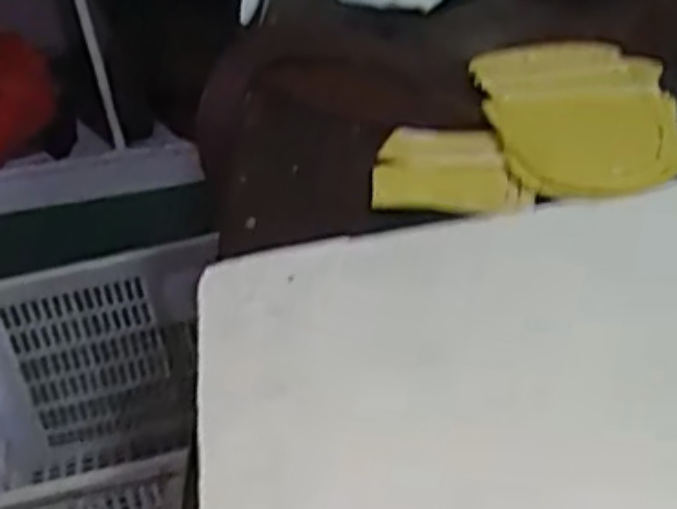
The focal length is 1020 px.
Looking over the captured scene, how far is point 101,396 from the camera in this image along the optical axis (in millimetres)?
1509

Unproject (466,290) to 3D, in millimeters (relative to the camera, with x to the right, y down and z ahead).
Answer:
(57, 16, 457)

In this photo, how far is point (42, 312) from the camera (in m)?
1.429

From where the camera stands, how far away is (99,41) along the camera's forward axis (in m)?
2.150

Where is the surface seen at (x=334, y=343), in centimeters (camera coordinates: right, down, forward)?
(-0.2, 3.9, 44.2)

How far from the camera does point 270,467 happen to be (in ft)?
1.254

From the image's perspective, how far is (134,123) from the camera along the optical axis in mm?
2230

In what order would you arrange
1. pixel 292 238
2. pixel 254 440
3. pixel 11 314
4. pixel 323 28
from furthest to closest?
1. pixel 11 314
2. pixel 323 28
3. pixel 292 238
4. pixel 254 440

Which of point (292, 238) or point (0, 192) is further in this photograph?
point (0, 192)

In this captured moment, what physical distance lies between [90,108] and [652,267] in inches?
74.79

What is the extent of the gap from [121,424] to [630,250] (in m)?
1.171

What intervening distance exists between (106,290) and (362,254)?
3.238ft

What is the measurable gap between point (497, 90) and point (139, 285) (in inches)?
35.30

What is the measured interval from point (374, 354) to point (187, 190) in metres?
1.669

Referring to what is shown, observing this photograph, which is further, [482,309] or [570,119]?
[570,119]

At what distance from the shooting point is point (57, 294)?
1416mm

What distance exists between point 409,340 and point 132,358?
110.3cm

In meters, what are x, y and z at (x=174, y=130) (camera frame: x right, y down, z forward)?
(-0.348, -0.262, 2.216)

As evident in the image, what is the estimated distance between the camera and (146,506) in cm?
108.8

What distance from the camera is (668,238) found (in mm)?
486

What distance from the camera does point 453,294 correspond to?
0.457 m

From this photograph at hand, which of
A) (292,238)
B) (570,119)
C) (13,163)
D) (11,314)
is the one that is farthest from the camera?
(13,163)

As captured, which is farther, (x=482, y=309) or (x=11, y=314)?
(x=11, y=314)
